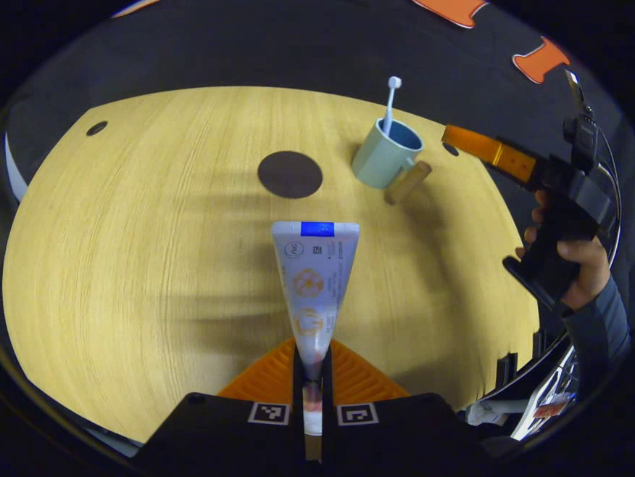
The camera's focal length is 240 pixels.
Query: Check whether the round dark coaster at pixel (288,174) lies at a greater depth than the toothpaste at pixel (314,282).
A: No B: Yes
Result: B: Yes
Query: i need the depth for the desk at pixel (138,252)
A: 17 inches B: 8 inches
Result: B: 8 inches
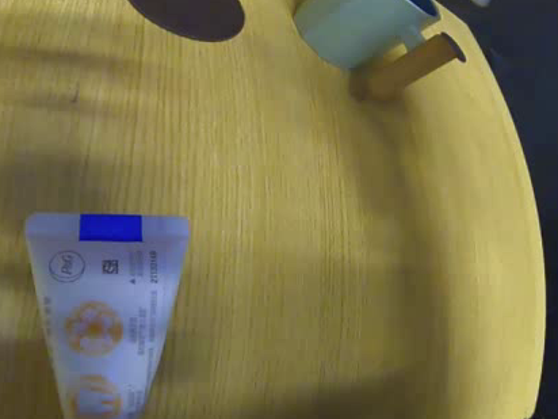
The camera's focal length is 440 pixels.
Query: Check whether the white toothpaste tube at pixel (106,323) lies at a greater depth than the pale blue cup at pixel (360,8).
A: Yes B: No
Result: B: No
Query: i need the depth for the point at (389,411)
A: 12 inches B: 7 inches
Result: A: 12 inches
